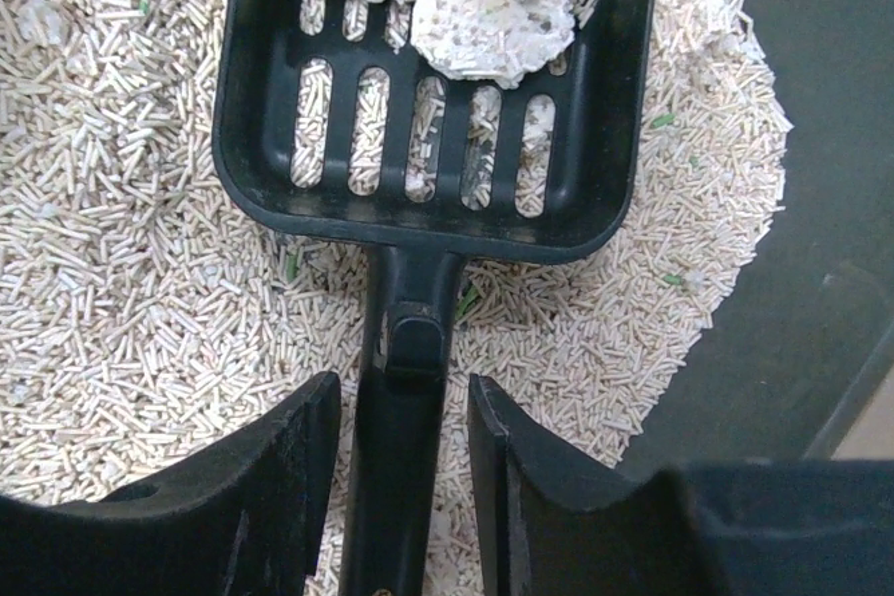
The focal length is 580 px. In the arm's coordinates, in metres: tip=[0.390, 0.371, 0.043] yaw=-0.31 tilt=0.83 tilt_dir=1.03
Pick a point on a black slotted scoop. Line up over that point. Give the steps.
Black slotted scoop: pixel (420, 237)
Going straight down, the gripper lands at: (403, 388)
Gap right in the picture ≈ 0.002 m
Gap up in the picture ≈ 0.037 m
Picture right, in the arm's axes = (cos(yaw), sin(yaw)) = (cos(-0.31), sin(-0.31)) = (0.952, -0.305)
Picture up, in the arm's axes = (-sin(yaw), cos(yaw)) = (0.305, 0.952)
Move = gap right × picture right + gap up × picture up = 0.002 × (0.952, -0.305) + 0.037 × (0.305, 0.952) = (0.013, 0.035) m
New position = tip + move = (0.390, 0.371) + (0.013, 0.035) = (0.403, 0.406) m
Length of the move = √(0.013² + 0.035²) = 0.037 m
Lined up to begin with (within 0.02 m)? 0.037 ≥ 0.02, so no
